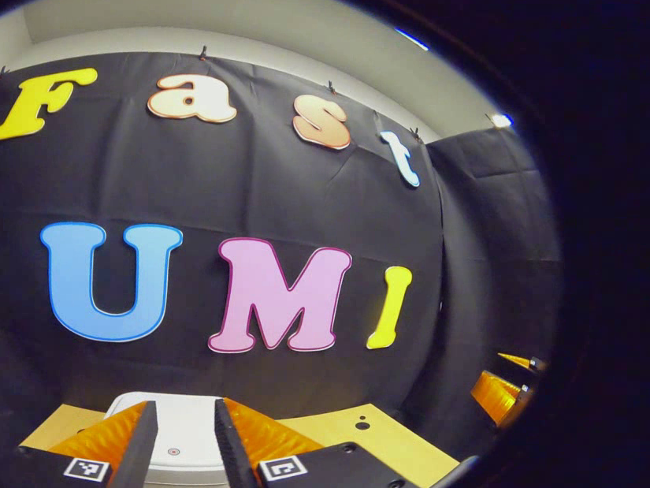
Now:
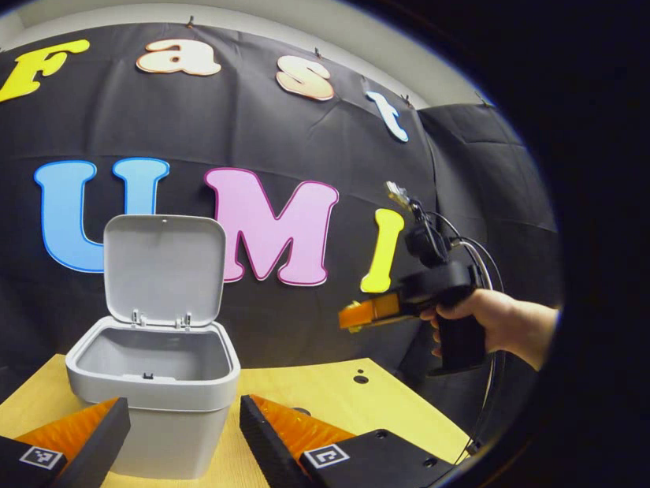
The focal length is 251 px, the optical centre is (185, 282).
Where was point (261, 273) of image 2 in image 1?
[272, 343]
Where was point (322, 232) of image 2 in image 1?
[333, 299]
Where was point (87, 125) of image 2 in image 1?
[95, 180]
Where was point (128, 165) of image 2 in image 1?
[140, 233]
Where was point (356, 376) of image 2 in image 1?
[358, 423]
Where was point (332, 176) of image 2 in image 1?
[346, 239]
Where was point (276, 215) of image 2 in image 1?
[289, 286]
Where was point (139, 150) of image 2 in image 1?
[151, 215]
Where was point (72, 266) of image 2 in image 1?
[81, 334]
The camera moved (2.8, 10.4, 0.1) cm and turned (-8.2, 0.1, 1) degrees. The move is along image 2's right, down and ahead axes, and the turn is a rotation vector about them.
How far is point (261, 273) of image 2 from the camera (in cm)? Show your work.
Match in image 1: (272, 343)
Lens distortion: too large to triangulate
Estimated depth ≈ 61.4 cm
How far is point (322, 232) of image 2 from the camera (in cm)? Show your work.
Match in image 1: (333, 299)
Lens distortion: too large to triangulate
Estimated depth ≈ 57.9 cm
